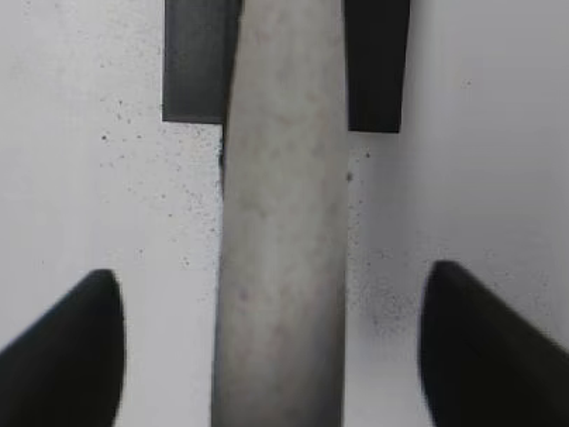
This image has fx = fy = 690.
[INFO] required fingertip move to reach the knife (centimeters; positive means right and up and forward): [0, 3, -2]
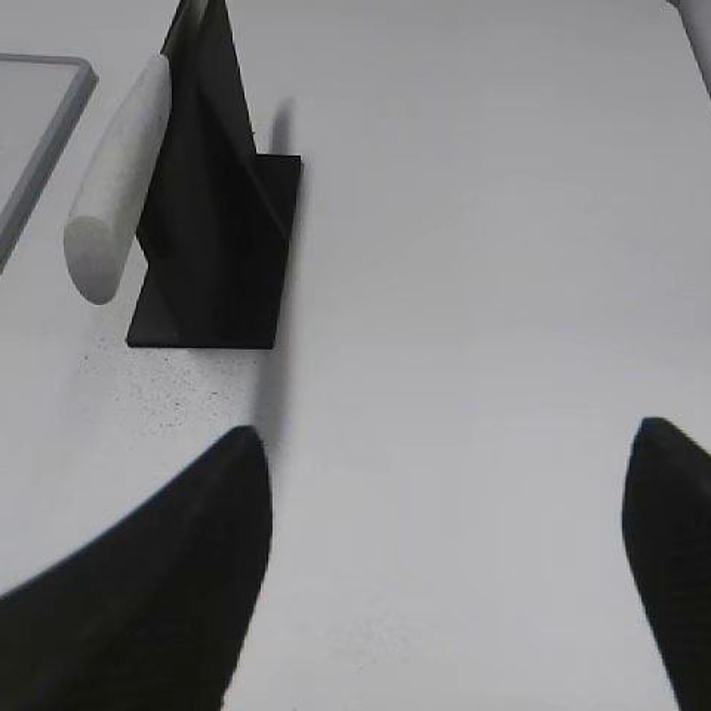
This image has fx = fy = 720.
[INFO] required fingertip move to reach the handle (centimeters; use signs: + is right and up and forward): [-12, 1, 17]
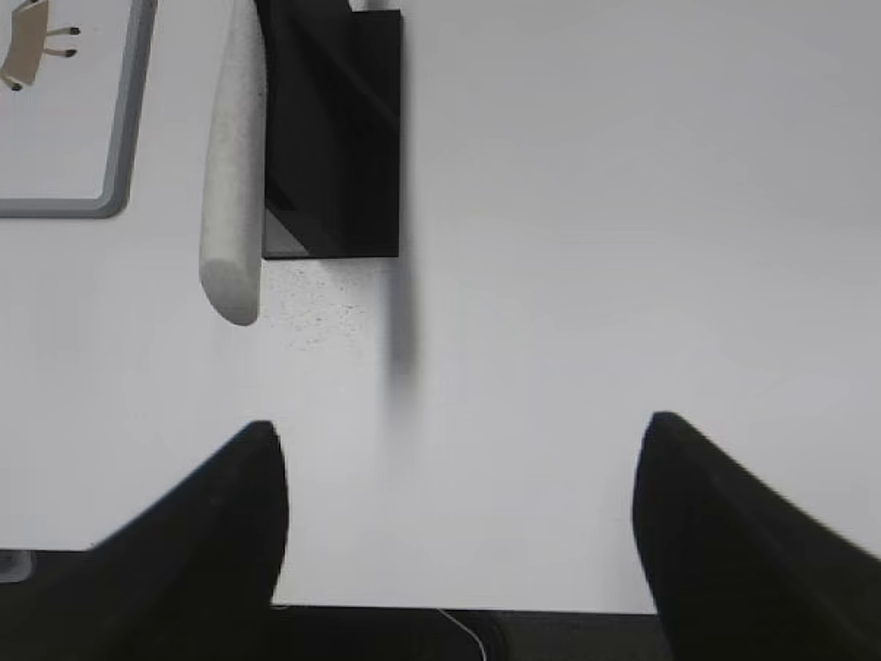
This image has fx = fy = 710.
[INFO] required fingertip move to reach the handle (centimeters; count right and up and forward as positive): [-8, 2, 17]
